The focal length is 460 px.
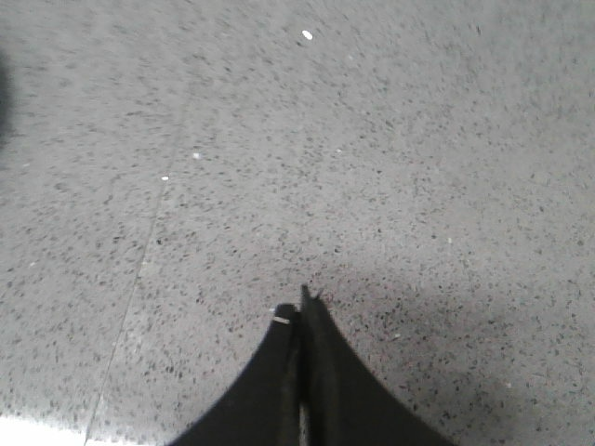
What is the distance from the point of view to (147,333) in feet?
0.757

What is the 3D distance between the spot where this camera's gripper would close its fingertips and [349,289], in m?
0.132

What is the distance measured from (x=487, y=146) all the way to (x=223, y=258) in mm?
175

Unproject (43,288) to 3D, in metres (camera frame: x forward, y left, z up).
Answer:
(0.236, 0.128, -0.039)

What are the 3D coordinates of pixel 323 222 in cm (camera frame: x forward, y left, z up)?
(25.9, -1.6, -0.6)

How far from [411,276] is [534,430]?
0.092 m

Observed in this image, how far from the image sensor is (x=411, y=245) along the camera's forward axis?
257mm

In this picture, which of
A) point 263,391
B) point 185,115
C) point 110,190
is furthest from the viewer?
point 185,115

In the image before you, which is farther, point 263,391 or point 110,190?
point 110,190

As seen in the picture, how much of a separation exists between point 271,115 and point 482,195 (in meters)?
0.136

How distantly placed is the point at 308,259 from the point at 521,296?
0.382 ft

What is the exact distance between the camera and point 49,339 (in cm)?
22.7

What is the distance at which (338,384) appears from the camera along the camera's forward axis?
7.7cm

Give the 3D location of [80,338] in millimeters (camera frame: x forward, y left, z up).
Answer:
(228, 106, -62)

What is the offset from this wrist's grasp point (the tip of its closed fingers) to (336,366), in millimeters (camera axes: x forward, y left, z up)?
(-34, -4, 4)

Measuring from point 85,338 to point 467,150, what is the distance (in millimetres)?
239

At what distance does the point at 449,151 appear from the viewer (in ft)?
0.926

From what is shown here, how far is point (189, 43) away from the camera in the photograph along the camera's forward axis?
0.303 m

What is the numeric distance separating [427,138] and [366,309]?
0.115 meters

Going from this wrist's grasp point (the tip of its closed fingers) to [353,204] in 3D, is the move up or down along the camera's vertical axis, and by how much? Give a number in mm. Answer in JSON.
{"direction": "up", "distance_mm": 36}

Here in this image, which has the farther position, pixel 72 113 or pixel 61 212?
pixel 72 113

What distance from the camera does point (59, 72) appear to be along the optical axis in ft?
0.946

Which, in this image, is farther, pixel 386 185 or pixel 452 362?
pixel 386 185

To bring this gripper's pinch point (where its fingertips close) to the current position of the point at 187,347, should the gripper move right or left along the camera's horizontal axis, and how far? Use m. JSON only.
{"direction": "left", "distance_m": 0.056}

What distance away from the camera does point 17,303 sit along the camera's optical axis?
0.233 m

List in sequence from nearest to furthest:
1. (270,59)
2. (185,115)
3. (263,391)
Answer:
(263,391), (185,115), (270,59)

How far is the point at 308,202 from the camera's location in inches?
10.38
